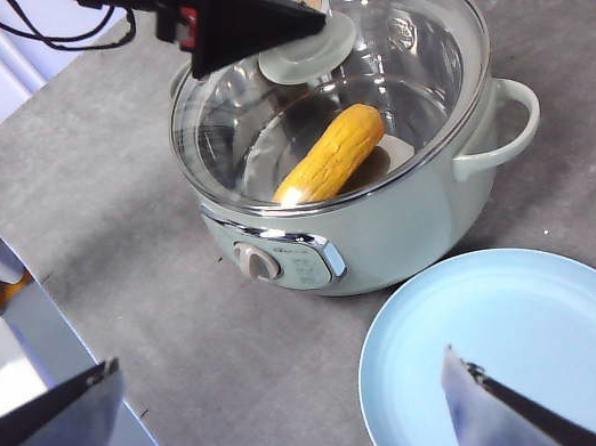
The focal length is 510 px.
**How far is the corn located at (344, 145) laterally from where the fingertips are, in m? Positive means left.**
-0.046

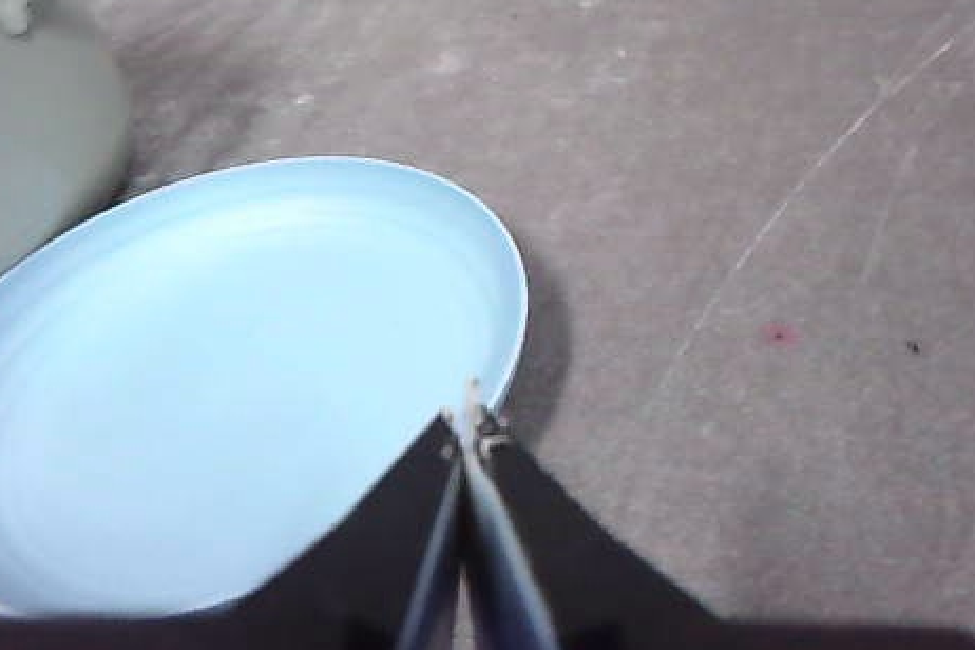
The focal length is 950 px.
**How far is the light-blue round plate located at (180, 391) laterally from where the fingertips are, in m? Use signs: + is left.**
+0.092

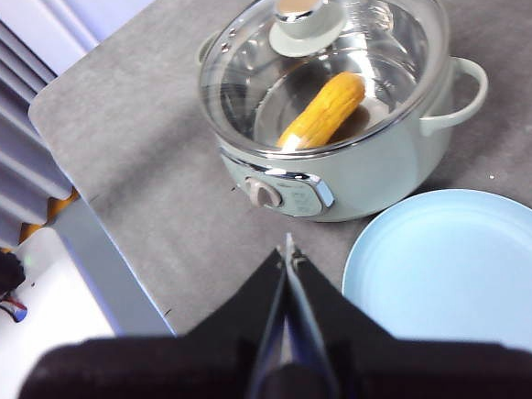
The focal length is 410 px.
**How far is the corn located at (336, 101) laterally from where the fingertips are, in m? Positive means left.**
-0.050

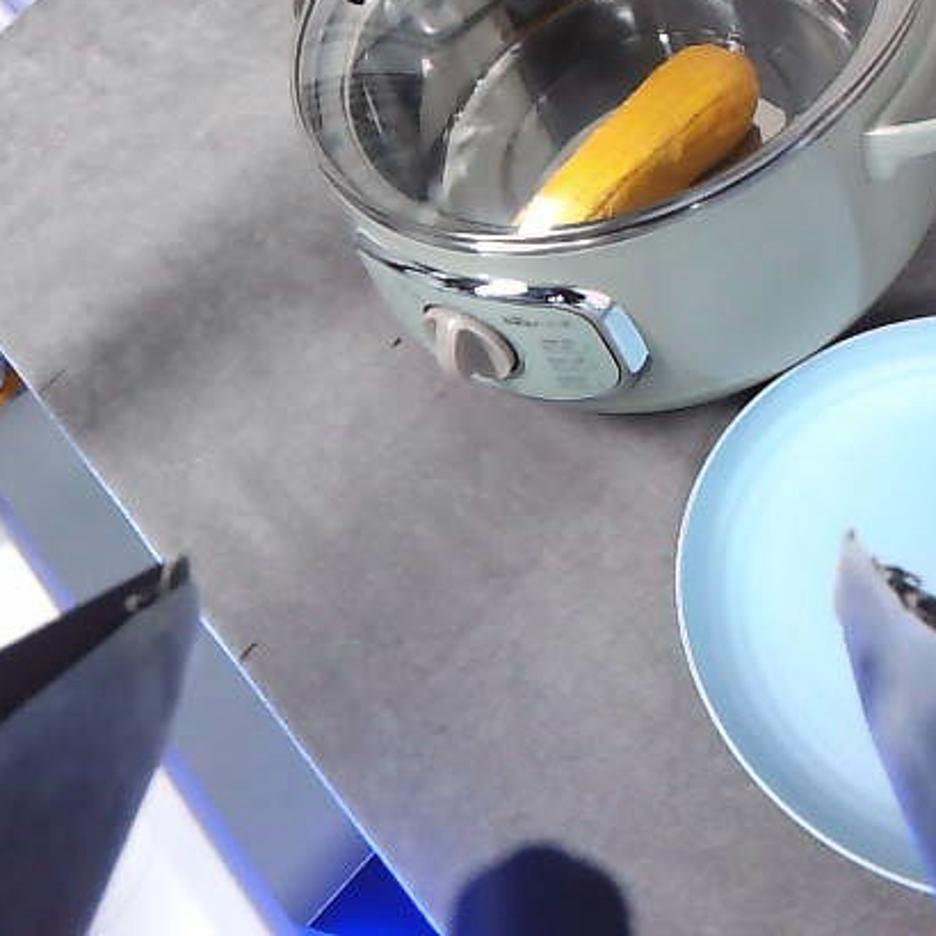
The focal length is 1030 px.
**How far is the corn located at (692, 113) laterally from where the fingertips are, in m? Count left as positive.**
-0.066

